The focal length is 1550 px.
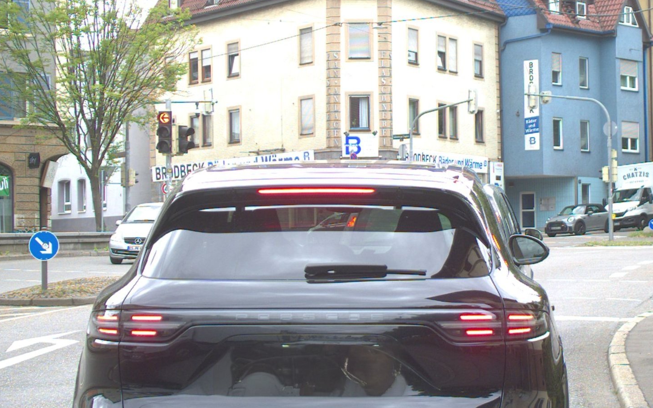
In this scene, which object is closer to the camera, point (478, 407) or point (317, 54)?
point (478, 407)

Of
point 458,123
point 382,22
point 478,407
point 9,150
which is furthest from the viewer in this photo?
point 458,123

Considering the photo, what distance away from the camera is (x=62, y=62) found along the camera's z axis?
5818cm

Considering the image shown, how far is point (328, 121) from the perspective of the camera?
6995cm

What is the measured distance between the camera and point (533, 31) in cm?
7835

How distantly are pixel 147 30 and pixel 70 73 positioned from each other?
601 centimetres

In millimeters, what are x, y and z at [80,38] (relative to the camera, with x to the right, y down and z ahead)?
(-9257, -6195, 58598)

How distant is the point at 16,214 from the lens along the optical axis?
47636 mm

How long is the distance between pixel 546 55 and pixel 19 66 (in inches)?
1262

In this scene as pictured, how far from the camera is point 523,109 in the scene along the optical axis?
78551 mm

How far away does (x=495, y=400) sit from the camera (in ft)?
18.1

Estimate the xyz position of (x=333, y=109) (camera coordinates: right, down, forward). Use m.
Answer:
(0.33, -4.24, 69.75)

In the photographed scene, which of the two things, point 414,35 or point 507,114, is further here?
point 507,114

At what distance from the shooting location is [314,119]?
233 ft

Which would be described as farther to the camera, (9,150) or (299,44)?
(299,44)

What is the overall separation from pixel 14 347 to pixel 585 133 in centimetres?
6627

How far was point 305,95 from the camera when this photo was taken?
7148 cm

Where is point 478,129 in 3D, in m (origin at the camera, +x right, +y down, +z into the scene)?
(7.37, -3.62, 75.26)

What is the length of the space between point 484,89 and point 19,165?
26.9 metres

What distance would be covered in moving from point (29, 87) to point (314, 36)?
17.0 meters

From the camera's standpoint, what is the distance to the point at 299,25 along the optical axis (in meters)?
71.8

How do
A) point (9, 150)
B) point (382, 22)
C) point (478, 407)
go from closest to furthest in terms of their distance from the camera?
point (478, 407)
point (9, 150)
point (382, 22)

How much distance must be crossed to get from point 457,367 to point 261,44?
6923 centimetres
